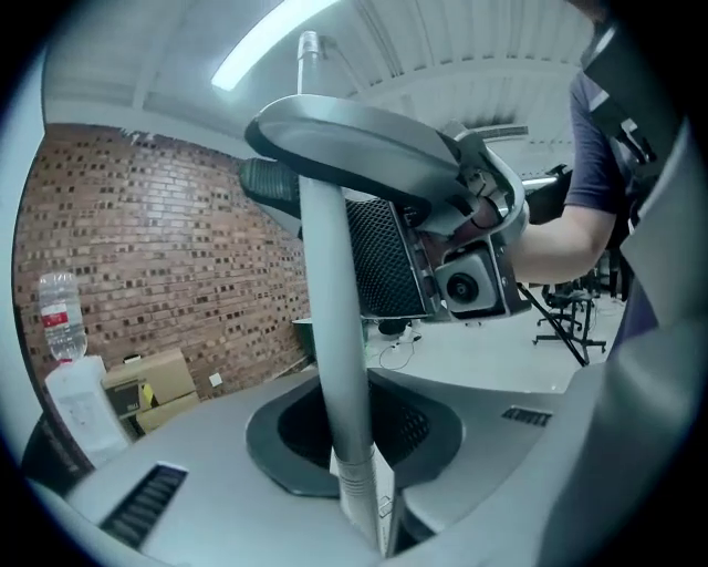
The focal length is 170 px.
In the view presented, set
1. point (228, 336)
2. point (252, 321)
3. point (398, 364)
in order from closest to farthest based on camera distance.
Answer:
1. point (228, 336)
2. point (252, 321)
3. point (398, 364)

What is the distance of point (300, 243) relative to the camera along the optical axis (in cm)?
214.5

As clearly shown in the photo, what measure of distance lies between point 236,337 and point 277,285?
69.1 cm

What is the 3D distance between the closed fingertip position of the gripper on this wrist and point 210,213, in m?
1.719

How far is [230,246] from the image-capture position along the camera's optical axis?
1.329 meters

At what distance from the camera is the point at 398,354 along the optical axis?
73.55 inches

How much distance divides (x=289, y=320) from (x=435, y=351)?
68.99 inches

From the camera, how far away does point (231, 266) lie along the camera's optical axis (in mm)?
1328

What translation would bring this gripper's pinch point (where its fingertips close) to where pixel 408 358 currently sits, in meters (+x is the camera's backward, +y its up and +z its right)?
(-1.634, -0.897, 0.691)

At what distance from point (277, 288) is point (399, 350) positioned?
5.496 ft

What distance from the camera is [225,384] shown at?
1077mm

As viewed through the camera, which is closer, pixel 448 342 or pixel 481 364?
pixel 481 364

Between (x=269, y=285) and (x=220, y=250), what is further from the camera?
(x=269, y=285)

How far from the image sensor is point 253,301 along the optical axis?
1486 millimetres

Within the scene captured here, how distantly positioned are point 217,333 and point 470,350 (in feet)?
8.278

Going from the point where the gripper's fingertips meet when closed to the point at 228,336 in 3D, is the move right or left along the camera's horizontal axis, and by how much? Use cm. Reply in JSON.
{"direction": "left", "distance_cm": 103.7}

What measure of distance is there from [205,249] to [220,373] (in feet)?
3.424

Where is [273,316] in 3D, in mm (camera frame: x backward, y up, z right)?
(-1663, -430, -788)

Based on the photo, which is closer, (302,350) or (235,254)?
(235,254)

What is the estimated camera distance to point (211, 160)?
3.709 feet

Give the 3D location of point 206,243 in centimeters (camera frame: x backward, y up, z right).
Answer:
(-113.5, 27.4, -118.4)

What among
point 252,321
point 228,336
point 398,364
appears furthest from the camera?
point 398,364

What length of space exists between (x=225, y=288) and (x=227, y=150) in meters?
1.439

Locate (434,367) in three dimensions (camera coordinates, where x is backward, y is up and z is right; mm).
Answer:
(-1459, -927, 874)

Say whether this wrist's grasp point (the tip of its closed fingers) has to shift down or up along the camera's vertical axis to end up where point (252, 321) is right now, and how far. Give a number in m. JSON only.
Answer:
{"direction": "down", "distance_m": 0.386}

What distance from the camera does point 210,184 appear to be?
1152 mm

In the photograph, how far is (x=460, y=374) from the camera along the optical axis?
122.0 centimetres
